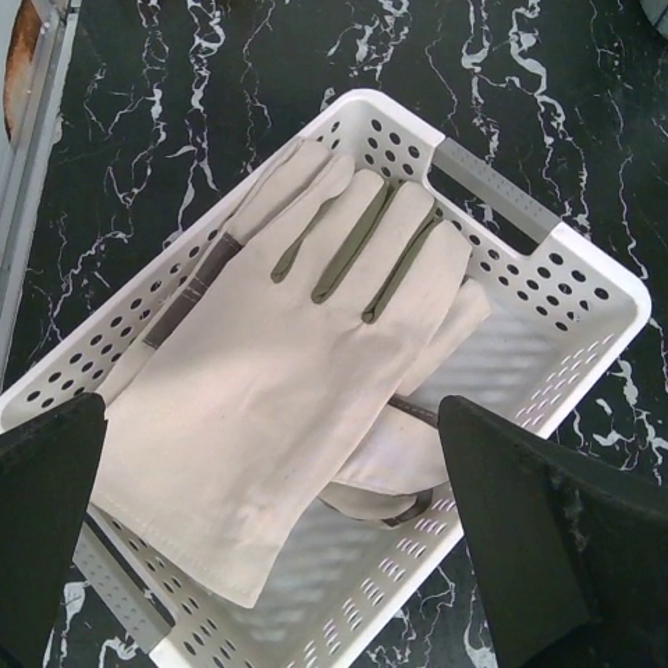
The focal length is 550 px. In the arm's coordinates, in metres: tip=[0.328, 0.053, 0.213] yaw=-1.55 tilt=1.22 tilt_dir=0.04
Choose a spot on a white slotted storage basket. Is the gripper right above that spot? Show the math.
White slotted storage basket: at (569, 306)
Where the gripper would land: (284, 468)
Error right in the picture ≈ 0.166 m
Error up in the picture ≈ 0.094 m
Picture right, in the arm's axes = (cos(yaw), sin(yaw)) = (cos(-1.55), sin(-1.55)) = (0.021, -1.000)
Picture up, in the arm's axes = (-sin(yaw), cos(yaw)) = (1.000, 0.021)
Move = error right × picture right + error up × picture up = 0.166 × (0.021, -1.000) + 0.094 × (1.000, 0.021) = (0.097, -0.164) m
Goal = tip + move = (0.328, 0.053) + (0.097, -0.164) = (0.425, -0.111) m
Length of the move = √(0.097² + (-0.164)²) = 0.191 m
Lined up (within 0.02 m)? 0.191 ≥ 0.02, so no
